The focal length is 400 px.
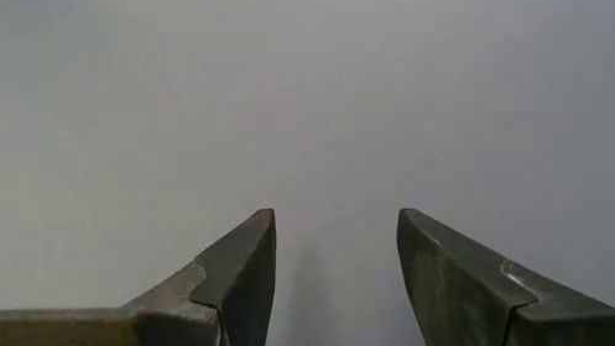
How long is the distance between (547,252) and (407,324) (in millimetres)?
55

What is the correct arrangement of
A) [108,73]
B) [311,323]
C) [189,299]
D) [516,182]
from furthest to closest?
1. [108,73]
2. [516,182]
3. [311,323]
4. [189,299]

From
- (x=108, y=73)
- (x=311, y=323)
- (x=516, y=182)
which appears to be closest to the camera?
(x=311, y=323)

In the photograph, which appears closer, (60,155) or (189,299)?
(189,299)

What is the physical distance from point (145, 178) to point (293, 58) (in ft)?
0.271

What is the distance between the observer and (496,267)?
7.2cm

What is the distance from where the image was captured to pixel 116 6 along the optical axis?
0.200 meters

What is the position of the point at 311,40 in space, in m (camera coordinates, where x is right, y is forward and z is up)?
(0.002, 0.186, 0.062)

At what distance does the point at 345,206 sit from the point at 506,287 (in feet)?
0.276

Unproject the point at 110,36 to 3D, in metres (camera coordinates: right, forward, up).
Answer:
(-0.096, 0.191, 0.067)

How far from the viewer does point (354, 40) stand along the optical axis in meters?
0.185

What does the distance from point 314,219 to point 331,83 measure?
6.3 centimetres

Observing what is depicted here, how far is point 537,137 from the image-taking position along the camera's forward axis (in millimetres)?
158

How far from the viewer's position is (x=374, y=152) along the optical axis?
0.157 meters

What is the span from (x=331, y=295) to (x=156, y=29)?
0.492 feet

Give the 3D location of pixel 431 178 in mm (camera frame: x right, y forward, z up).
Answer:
(46, 151, -2)

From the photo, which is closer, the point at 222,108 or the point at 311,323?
the point at 311,323

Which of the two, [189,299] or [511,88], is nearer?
[189,299]

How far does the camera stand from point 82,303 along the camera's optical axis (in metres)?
0.133

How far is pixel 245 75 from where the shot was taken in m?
0.177

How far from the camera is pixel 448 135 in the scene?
16.0cm

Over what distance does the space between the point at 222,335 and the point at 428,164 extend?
11.5 cm

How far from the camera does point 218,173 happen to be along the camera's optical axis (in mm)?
155
